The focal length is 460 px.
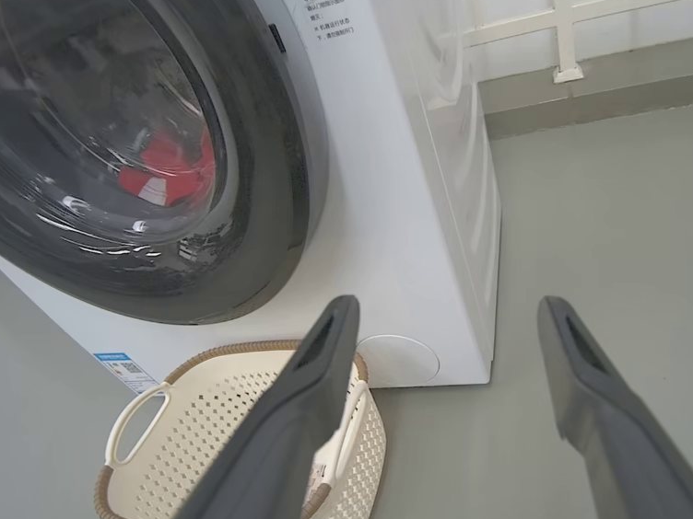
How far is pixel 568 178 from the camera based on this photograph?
2.817 ft

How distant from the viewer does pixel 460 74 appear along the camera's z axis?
57.1 cm

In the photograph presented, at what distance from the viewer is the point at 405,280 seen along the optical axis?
461 mm

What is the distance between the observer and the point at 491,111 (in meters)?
1.082

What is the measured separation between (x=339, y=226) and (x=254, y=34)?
180 mm

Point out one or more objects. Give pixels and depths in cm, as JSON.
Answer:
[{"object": "white railing", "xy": [558, 6], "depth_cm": 99.0}]

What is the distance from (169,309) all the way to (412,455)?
0.323 metres

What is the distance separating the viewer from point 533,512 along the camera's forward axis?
426 millimetres

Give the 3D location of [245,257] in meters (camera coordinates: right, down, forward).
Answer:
(-0.092, -0.001, 0.445)

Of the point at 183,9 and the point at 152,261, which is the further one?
the point at 152,261

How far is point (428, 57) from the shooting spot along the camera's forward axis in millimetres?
432

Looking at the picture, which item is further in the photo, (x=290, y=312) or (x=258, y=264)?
(x=290, y=312)

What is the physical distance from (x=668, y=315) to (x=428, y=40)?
45.6 cm

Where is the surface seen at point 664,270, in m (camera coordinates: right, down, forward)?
(0.459, 0.015, 0.585)

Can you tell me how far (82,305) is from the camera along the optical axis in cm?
65.2

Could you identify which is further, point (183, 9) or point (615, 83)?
point (615, 83)

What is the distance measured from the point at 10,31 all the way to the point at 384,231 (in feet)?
1.184

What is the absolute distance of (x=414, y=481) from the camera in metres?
0.509
